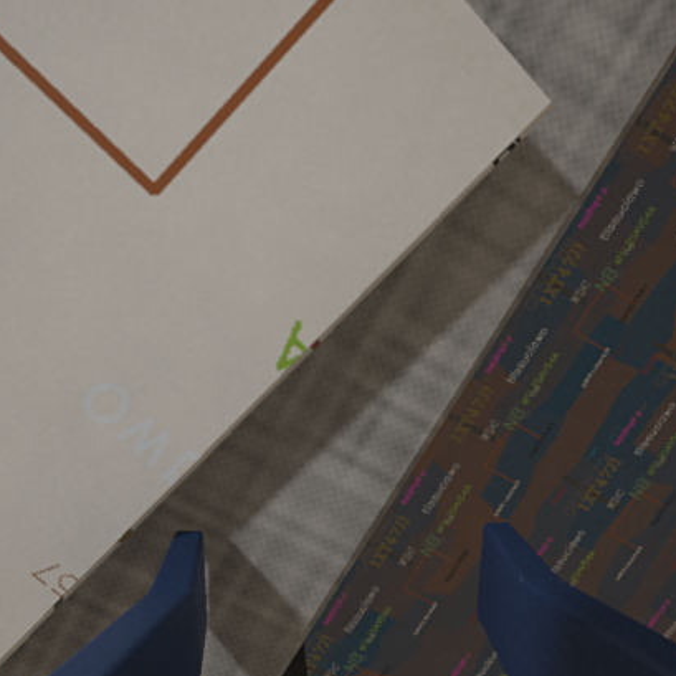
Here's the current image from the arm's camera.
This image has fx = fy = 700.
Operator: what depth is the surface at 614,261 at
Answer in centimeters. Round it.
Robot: approximately 112 cm
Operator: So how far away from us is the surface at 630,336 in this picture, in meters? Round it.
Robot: approximately 1.15 m
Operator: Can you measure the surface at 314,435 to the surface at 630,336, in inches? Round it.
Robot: approximately 44 in
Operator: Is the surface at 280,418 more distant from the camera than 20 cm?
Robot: no
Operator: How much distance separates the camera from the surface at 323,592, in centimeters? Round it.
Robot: approximately 14 cm
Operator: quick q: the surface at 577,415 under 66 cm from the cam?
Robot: no
